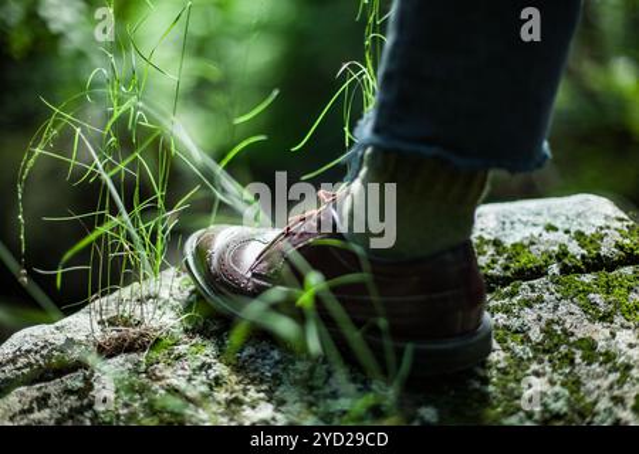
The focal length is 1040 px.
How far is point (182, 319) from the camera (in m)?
1.095
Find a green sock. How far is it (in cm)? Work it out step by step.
Location: (419, 202)
Edges: (348, 195), (474, 209)
Apparent size = √((474 − 348)² + (209 − 195)²) = 127 px
Physical size ≈ 11.3 cm
Depth = focal length × physical size ÷ apparent size = 1040 × 11.3 ÷ 127 = 92.5 cm
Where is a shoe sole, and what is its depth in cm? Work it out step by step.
Location: (421, 355)
Edges: (190, 275), (480, 361)
Apparent size = √((480 − 190)² + (361 − 275)²) = 302 px
Physical size ≈ 27.7 cm
Depth = focal length × physical size ÷ apparent size = 1040 × 27.7 ÷ 302 = 95.4 cm
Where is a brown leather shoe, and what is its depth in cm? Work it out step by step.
Location: (401, 287)
Edges: (188, 241), (489, 324)
Apparent size = √((489 − 188)² + (324 − 241)²) = 312 px
Physical size ≈ 29.0 cm
Depth = focal length × physical size ÷ apparent size = 1040 × 29.0 ÷ 312 = 96.7 cm
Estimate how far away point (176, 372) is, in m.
1.004
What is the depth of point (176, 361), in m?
1.021
